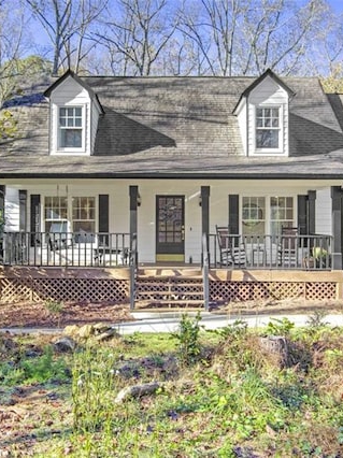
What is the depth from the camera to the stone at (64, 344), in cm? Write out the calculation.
Opposite edges: (52, 344), (76, 344)
Actual size across the line of sight ≈ 35.2 cm
Size in pixels = 76 - 52 = 24 px
Focal length ≈ 460 px
Depth = focal length × actual size / size in pixels = 460 × 35.2 / 24 = 674.7 cm
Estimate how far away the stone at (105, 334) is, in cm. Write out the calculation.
Opposite edges: (96, 339), (117, 331)
Actual size across the line of sight ≈ 35.7 cm
Size in pixels = √((117 - 96)² + (339 - 331)²) = 22 px
Depth = focal length × actual size / size in pixels = 460 × 35.7 / 22 = 746.5 cm
